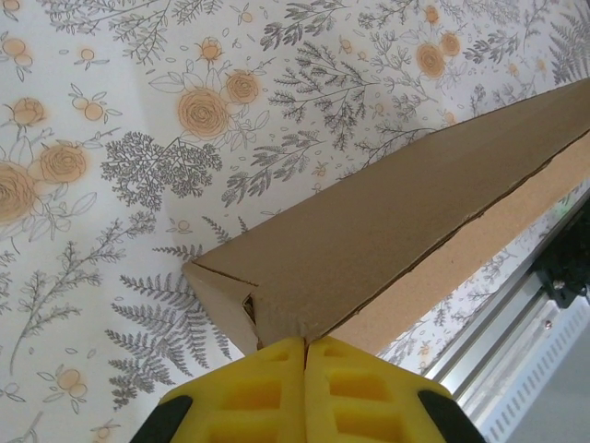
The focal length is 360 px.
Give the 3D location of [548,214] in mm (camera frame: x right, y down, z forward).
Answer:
(315, -9, 447)

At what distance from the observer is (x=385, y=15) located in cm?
37.2

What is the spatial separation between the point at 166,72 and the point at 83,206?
0.119 m

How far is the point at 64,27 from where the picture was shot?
0.253 metres

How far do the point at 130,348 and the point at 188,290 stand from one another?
0.055 meters

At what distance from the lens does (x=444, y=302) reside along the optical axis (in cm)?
36.6

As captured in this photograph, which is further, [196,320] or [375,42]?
[375,42]

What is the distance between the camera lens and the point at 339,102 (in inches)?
13.34

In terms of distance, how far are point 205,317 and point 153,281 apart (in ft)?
0.153

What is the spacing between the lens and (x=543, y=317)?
42.4 cm

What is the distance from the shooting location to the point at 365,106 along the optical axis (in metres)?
0.350

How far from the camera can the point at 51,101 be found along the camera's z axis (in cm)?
24.5

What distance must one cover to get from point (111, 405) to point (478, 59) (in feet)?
1.644

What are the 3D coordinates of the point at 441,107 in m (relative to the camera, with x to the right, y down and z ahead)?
(0.156, -0.125, 0.391)

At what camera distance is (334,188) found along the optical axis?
0.305 meters

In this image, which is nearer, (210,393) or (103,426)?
(210,393)
